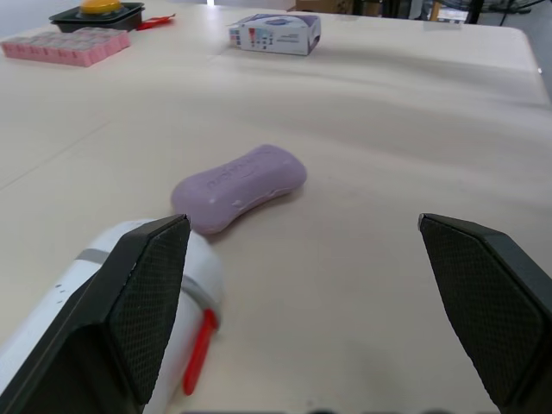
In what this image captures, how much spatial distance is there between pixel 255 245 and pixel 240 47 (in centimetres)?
38.9

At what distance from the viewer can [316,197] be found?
0.704 ft

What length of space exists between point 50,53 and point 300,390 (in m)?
0.541

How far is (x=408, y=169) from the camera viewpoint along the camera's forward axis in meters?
0.238

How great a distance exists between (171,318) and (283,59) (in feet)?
1.381

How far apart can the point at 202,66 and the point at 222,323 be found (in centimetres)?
36.3

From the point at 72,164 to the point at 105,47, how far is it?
0.999 feet

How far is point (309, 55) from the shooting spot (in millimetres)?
445

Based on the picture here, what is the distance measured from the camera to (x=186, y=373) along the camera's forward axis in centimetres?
12.8

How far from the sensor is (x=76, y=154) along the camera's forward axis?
26.4 cm

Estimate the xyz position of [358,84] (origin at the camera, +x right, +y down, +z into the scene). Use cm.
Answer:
(8.6, -12.8, 36.2)

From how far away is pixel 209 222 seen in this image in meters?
0.190

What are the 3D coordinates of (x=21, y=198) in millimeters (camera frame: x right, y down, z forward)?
(-169, -4, 221)

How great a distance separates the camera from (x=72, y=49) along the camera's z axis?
448 millimetres

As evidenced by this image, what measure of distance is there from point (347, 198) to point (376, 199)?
1.8cm

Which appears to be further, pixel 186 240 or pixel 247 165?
pixel 247 165

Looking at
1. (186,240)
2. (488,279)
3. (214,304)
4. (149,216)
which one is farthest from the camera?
(149,216)

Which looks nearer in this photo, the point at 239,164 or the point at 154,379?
the point at 154,379

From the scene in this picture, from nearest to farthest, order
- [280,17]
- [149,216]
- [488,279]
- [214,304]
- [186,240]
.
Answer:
1. [488,279]
2. [186,240]
3. [214,304]
4. [149,216]
5. [280,17]

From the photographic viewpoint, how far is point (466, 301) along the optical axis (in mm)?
78

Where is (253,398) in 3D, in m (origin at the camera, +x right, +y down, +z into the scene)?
(-0.009, 0.071, 0.123)

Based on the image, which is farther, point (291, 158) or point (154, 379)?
point (291, 158)

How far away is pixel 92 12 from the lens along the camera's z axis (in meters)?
0.549
